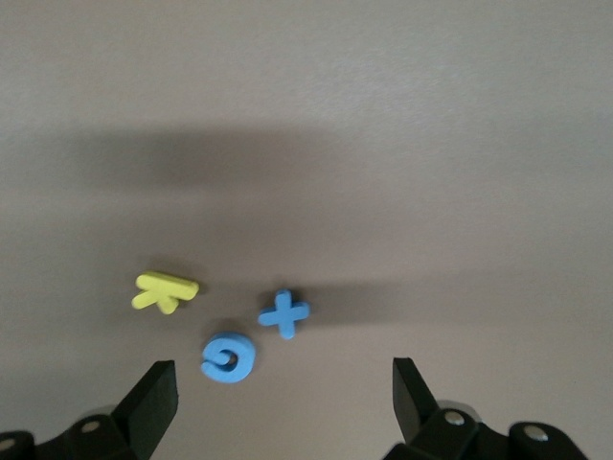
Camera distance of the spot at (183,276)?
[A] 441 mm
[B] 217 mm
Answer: B
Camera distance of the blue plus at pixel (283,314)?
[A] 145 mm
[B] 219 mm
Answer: B
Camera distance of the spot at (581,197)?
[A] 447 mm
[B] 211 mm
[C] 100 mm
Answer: B
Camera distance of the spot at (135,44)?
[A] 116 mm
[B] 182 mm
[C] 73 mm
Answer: B
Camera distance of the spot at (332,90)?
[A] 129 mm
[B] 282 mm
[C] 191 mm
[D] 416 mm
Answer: C
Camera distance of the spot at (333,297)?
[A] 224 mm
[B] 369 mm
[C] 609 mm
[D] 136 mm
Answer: A
